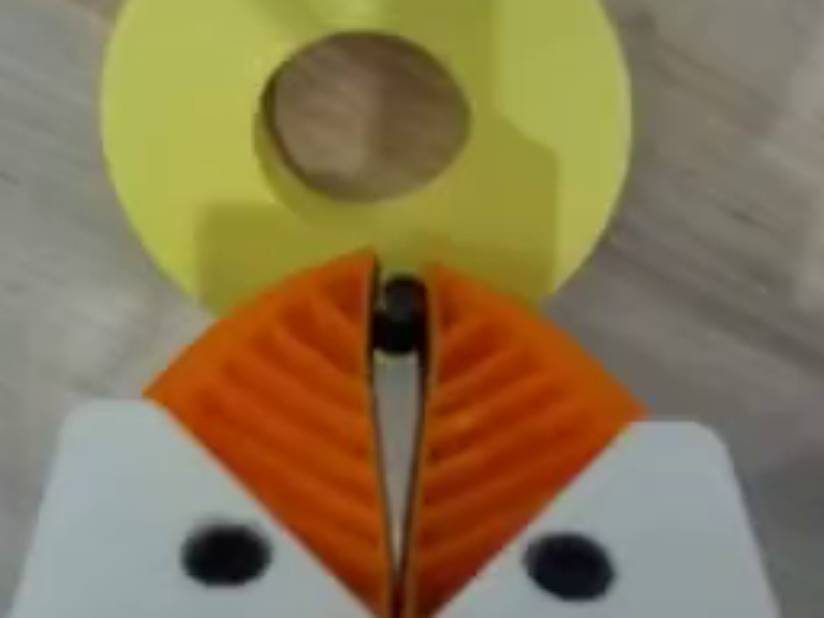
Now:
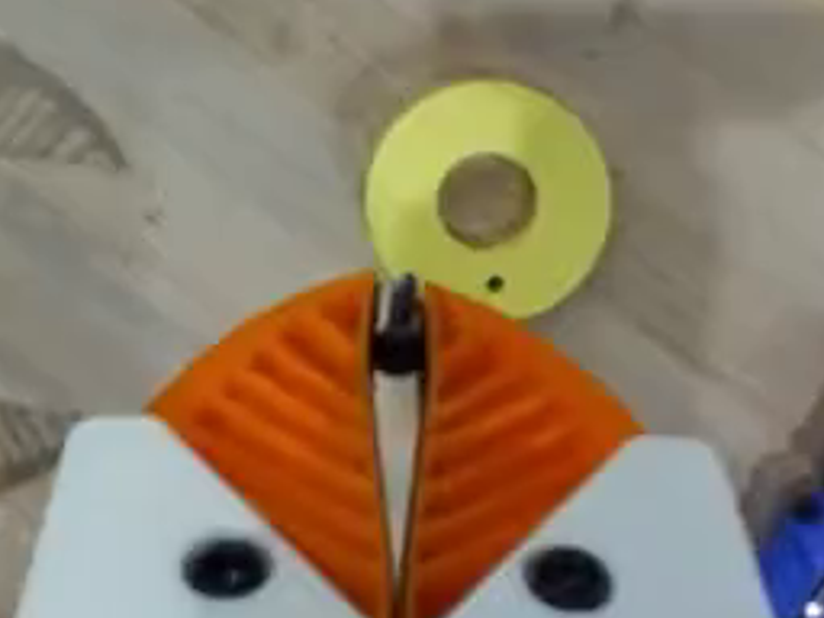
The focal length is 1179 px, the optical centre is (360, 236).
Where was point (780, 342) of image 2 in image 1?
out of view
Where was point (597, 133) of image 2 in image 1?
out of view
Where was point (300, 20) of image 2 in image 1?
out of view
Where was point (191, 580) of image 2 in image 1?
on the gripper
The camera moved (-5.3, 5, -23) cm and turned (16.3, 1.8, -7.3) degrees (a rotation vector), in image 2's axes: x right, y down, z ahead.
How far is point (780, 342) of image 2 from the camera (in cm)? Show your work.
Same point in image 1: out of view, so can't triangulate
Depth by eye ≈ 44.1 cm
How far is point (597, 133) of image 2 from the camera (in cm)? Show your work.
Same point in image 1: out of view, so can't triangulate
Depth by eye ≈ 43.2 cm
